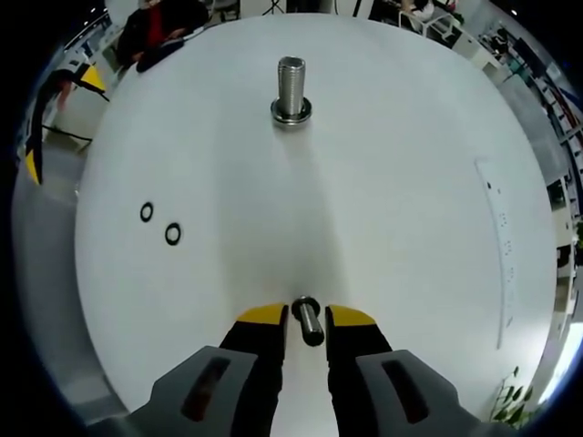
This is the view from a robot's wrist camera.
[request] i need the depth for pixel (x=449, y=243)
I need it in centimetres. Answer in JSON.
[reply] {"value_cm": 14.5}
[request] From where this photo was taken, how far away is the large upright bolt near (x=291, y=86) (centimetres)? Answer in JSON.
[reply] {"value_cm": 11.2}
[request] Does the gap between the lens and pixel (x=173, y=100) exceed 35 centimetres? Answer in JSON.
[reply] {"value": false}
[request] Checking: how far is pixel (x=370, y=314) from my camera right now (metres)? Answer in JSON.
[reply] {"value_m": 0.132}
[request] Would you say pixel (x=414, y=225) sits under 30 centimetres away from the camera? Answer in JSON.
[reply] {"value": true}
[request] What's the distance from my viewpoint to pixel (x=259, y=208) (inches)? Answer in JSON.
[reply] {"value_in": 5.7}
